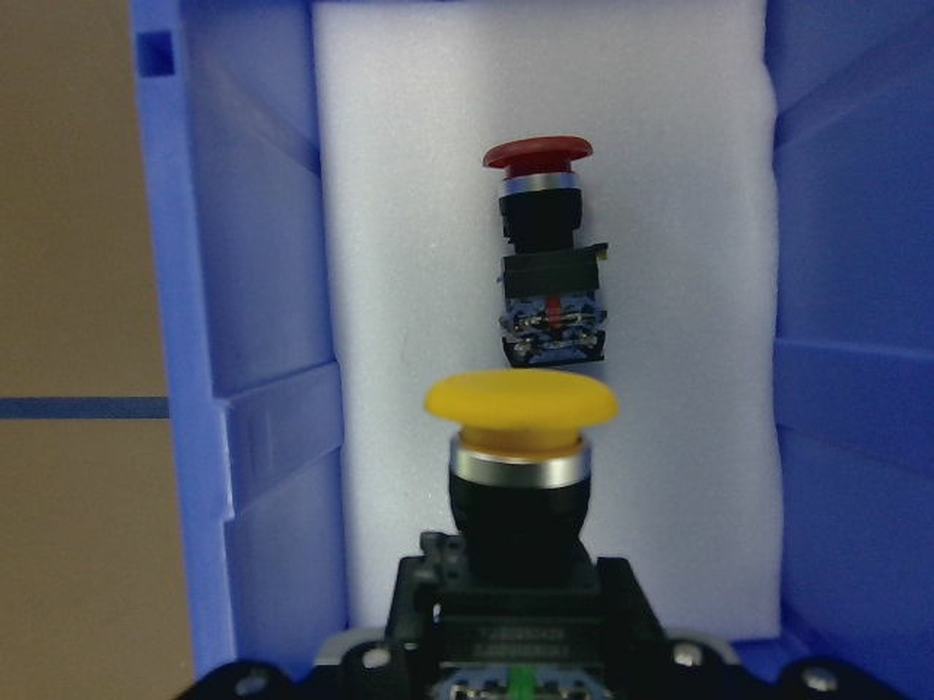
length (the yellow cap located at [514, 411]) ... 1.6in
